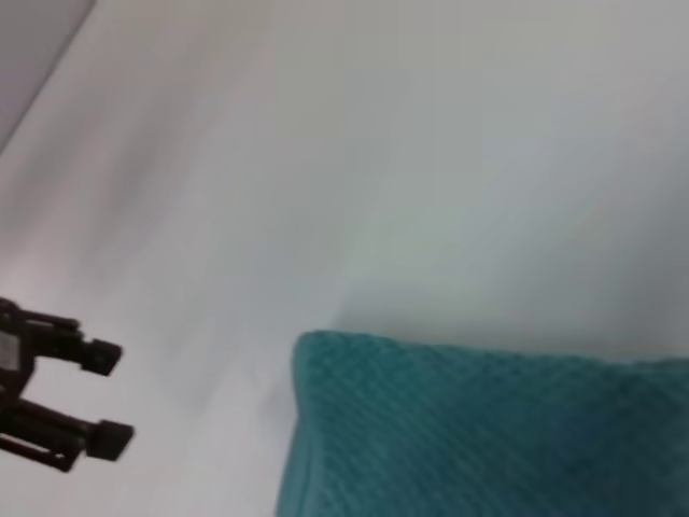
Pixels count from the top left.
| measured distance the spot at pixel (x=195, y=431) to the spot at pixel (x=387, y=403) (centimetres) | 12.4 |
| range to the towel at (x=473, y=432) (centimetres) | 25.9 |
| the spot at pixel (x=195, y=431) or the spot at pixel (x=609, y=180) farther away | spot at pixel (x=195, y=431) |
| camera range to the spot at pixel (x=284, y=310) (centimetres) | 34.9 |
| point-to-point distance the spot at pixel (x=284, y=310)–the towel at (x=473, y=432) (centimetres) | 12.5 |
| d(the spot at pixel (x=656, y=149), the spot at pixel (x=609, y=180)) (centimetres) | 2.3 |
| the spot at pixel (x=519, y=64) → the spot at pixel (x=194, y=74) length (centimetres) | 19.1 |
